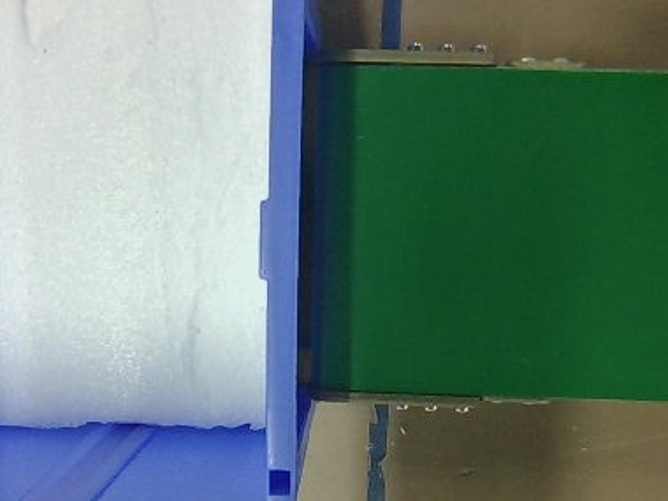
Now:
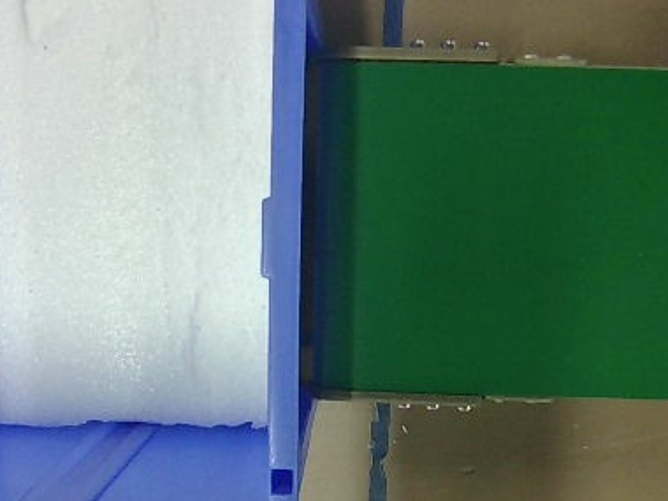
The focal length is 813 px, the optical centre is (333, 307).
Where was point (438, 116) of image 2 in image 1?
[436, 119]
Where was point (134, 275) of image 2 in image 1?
[133, 276]
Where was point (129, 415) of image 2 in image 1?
[128, 417]
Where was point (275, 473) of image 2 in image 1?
[273, 474]
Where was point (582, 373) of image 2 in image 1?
[580, 375]
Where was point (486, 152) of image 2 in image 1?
[483, 154]
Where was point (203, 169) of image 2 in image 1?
[201, 171]
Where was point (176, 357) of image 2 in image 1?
[175, 359]
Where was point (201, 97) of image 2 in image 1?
[200, 100]
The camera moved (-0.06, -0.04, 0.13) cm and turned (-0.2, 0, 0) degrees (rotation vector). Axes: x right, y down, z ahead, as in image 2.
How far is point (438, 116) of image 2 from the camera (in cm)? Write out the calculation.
Same point in image 1: (436, 119)
Lens distortion: small
With the camera's turn undone = (436, 119) rotated by (0.2, 0, 0) degrees = (436, 116)
Shift in x = 436 - 438 = -2 px, too small to triangulate
Depth ~ 35.5 cm
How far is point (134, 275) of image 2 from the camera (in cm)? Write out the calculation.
Same point in image 1: (133, 276)
Lens distortion: small
With the camera's turn undone = (133, 276) rotated by (0.2, 0, 0) degrees = (133, 273)
Shift in y = 273 - 275 = -2 px, too small to triangulate
Depth ~ 40.8 cm
